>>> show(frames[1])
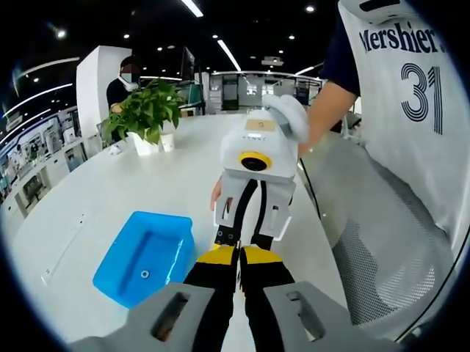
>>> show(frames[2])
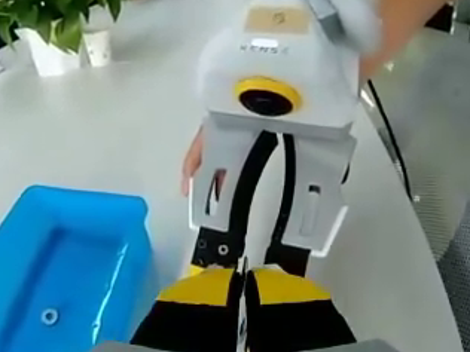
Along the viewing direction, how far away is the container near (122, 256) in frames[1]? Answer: Close to 17.6 centimetres.
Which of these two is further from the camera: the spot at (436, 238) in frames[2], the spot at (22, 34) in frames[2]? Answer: The spot at (22, 34) in frames[2], it's more distant.
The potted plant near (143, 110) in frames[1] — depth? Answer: 45.8 centimetres, roughly.
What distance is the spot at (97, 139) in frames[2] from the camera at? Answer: The spot at (97, 139) in frames[2] sits about 39.5 centimetres away.
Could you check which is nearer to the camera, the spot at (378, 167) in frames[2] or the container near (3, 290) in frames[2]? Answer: The container near (3, 290) in frames[2] is in front.
